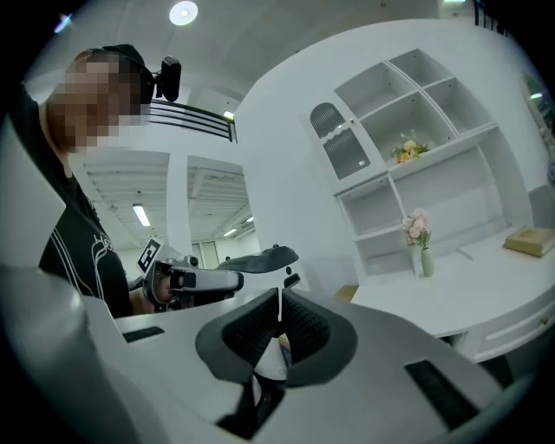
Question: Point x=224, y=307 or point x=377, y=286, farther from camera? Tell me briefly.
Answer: It's point x=377, y=286.

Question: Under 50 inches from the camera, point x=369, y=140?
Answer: yes

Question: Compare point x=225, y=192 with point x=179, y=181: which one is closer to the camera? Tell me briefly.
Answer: Looks like point x=179, y=181.

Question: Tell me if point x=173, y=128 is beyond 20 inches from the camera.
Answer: yes

